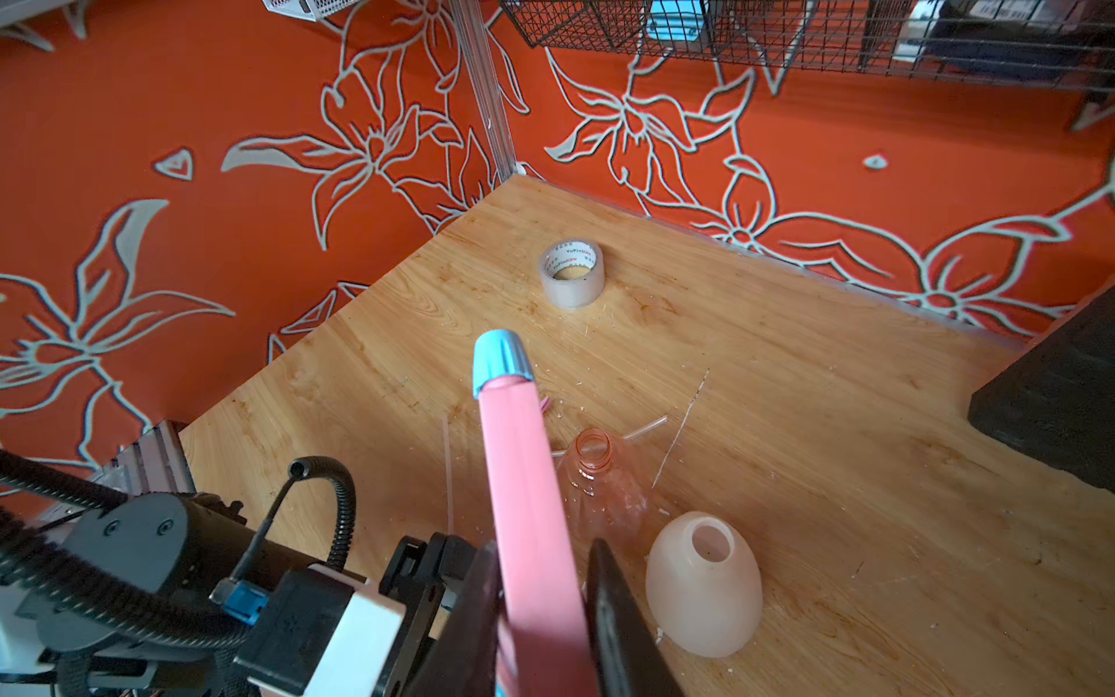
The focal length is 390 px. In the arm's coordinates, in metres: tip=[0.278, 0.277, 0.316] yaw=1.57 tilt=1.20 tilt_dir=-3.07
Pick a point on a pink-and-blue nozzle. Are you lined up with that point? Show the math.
Pink-and-blue nozzle: pixel (518, 460)
Going straight down, the gripper lands at: (548, 562)
Error right in the image ≈ -0.003 m
Error up in the image ≈ 0.014 m
Image right, in the arm's axes = (cos(yaw), sin(yaw)) = (cos(1.57), sin(1.57)) = (0.001, 1.000)
Image up, in the arm's axes = (-sin(yaw), cos(yaw)) = (-1.000, 0.001)
Move = error right × image right + error up × image up = -0.003 × (0.001, 1.000) + 0.014 × (-1.000, 0.001) = (-0.014, -0.003) m
Target = tip + move = (0.278, 0.277) + (-0.014, -0.003) = (0.264, 0.274) m
Distance to move = √((-0.014)² + (-0.003)²) = 0.014 m
Lined up (within 0.02 m)? 0.014 < 0.02, so yes
